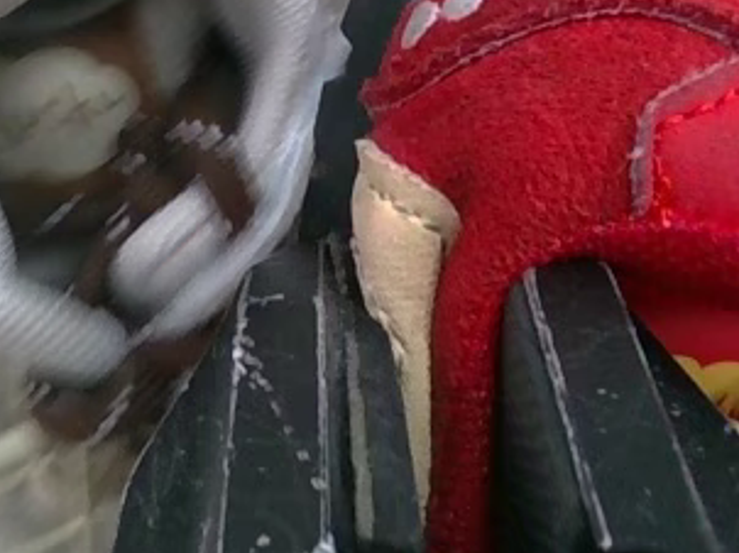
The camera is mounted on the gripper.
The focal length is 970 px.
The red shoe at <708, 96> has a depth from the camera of 78mm.
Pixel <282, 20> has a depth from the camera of 103mm.
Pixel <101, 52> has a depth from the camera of 102mm.
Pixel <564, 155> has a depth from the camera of 78mm.
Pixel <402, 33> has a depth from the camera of 95mm.
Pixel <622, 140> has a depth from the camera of 77mm.
